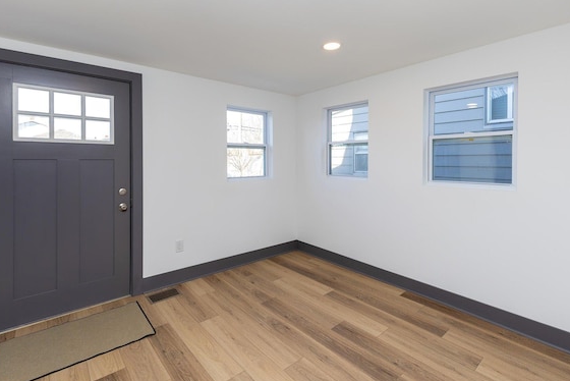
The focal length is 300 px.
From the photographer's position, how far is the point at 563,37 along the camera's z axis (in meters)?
2.18

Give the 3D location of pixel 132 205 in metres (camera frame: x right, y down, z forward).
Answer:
(-1.56, 0.15, 3.02)

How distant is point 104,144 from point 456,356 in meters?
3.48

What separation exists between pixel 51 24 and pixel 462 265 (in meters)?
3.89

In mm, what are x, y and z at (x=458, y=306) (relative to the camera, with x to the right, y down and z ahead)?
(1638, 1092, 2795)

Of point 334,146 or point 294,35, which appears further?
point 334,146

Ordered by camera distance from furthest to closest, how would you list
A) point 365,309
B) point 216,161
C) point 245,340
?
point 216,161 > point 365,309 > point 245,340

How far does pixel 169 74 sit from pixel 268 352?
289 centimetres

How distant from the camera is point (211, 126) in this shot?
141 inches

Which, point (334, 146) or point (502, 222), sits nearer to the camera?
point (502, 222)

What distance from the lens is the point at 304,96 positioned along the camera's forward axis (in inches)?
172

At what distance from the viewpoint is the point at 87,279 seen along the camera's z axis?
9.18ft

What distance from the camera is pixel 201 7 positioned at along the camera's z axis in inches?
76.4

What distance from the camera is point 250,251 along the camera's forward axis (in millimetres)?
4075

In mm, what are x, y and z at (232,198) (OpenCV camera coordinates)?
(-679, 102, 3848)

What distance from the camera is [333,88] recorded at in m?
3.93

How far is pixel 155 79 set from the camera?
312 centimetres

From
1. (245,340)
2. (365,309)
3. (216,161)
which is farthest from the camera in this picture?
(216,161)

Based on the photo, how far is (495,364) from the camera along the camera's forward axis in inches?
80.5

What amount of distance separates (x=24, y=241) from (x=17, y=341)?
78 centimetres

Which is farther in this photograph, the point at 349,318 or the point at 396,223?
the point at 396,223

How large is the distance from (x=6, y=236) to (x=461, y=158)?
160 inches

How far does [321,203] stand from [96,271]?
109 inches
